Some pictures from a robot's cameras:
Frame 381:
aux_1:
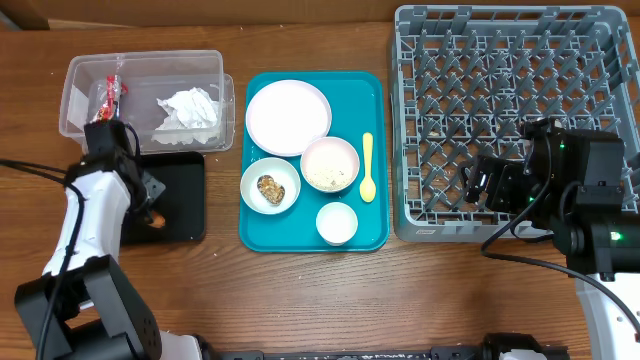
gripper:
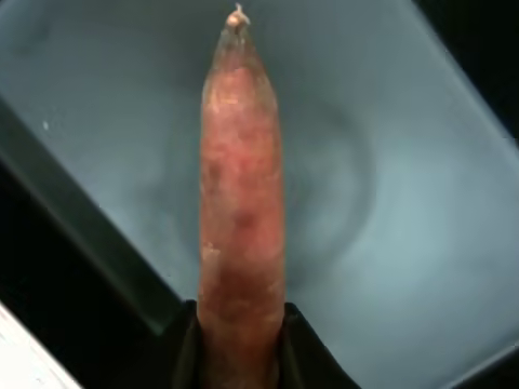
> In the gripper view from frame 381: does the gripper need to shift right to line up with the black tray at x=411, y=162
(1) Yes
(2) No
1
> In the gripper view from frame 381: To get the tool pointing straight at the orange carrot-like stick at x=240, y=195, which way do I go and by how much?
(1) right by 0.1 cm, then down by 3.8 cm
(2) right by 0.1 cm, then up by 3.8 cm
2
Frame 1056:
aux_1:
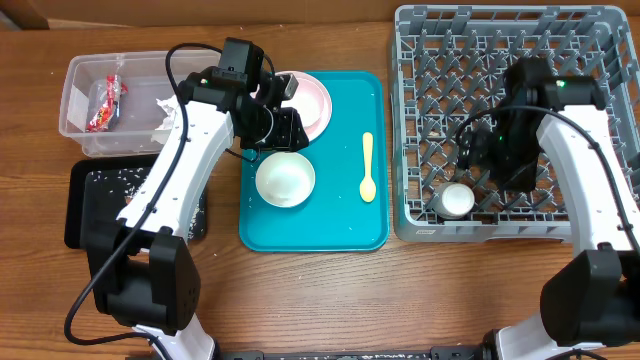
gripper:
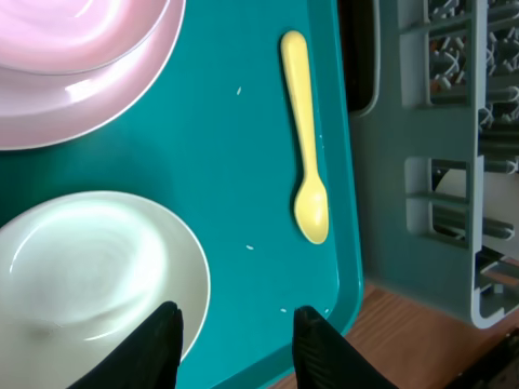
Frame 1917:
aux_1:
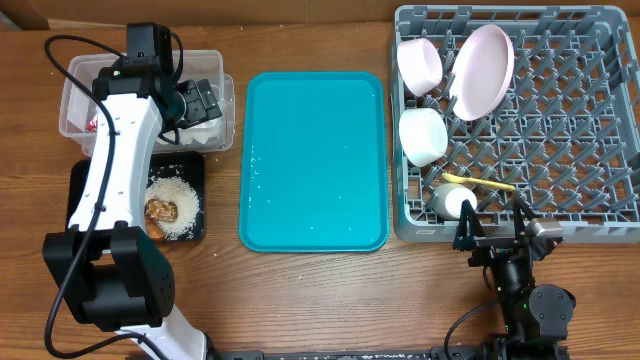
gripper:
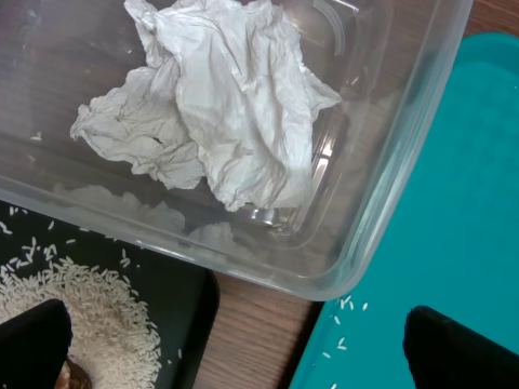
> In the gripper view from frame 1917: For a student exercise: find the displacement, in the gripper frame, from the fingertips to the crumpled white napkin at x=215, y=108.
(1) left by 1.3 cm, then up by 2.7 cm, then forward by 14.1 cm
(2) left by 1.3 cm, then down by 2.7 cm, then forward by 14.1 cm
1
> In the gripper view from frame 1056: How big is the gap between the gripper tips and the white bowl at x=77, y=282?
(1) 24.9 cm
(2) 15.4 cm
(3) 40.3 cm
2
